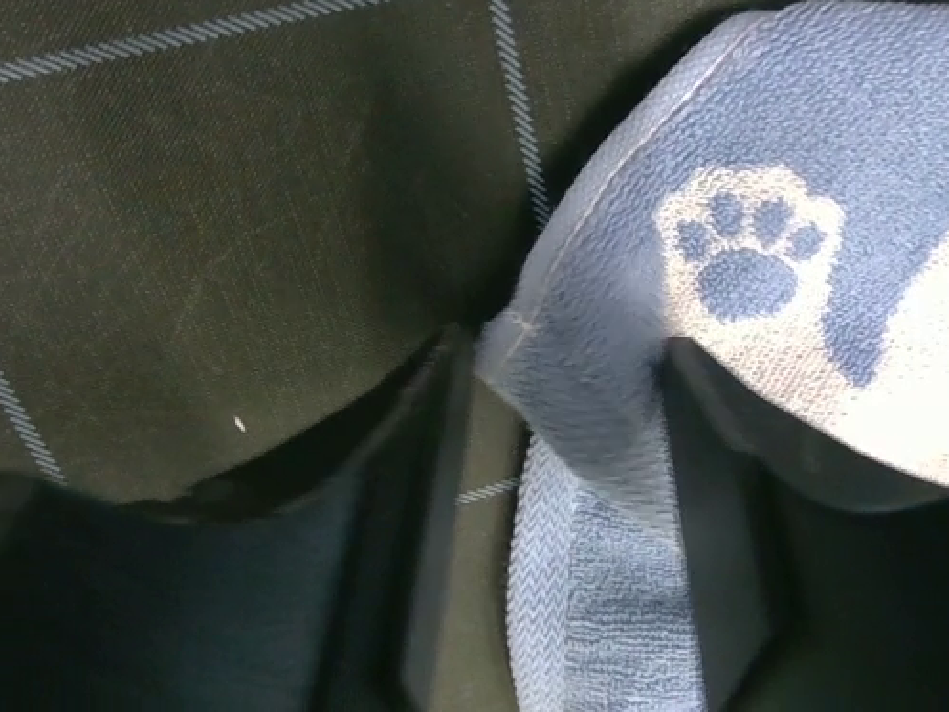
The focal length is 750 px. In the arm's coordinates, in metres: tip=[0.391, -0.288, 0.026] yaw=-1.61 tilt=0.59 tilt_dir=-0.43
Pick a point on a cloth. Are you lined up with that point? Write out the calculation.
Cloth: pixel (913, 215)
Going straight down, the gripper lands at: (564, 348)
Error right in the picture: about 0.068 m
Error up in the picture: about 0.026 m
Picture right, in the arm's axes = (cos(yaw), sin(yaw)) = (cos(-1.61), sin(-1.61)) = (-0.039, -0.999)
Picture up, in the arm's axes = (-sin(yaw), cos(yaw)) = (0.999, -0.039)
Move = error right * picture right + error up * picture up = 0.068 * (-0.039, -0.999) + 0.026 * (0.999, -0.039) = (0.023, -0.069) m
New position = tip + move = (0.391, -0.288) + (0.023, -0.069) = (0.414, -0.357) m
Distance to move = sqrt(0.023^2 + (-0.069)^2) = 0.073 m
Lined up (within 0.02 m)? 0.073 >= 0.02, so no
